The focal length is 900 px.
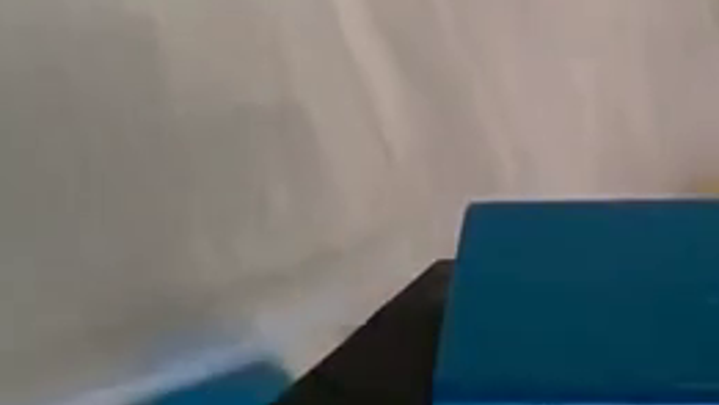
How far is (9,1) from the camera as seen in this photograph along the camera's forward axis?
20.4 cm

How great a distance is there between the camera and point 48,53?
0.21 m

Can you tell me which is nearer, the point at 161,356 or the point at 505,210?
the point at 505,210

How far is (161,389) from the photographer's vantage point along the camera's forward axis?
223 mm

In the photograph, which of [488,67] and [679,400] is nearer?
[679,400]

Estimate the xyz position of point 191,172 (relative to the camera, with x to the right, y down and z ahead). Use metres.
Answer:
(-0.038, -0.007, 0.218)

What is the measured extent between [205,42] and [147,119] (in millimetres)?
22

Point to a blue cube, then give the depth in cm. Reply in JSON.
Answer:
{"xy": [610, 387], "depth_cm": 7.0}

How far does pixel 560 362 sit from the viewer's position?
2.89 inches

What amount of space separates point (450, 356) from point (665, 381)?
18mm

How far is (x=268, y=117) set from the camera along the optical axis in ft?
0.72

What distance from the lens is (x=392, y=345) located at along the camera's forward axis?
8.2 cm

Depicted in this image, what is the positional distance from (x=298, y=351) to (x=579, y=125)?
0.315ft

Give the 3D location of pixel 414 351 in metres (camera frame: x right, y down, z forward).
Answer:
(0.005, 0.013, 0.080)

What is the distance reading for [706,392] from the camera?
6.9 cm

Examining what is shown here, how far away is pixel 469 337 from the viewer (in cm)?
7.9

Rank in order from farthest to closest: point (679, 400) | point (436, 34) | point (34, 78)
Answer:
point (436, 34), point (34, 78), point (679, 400)
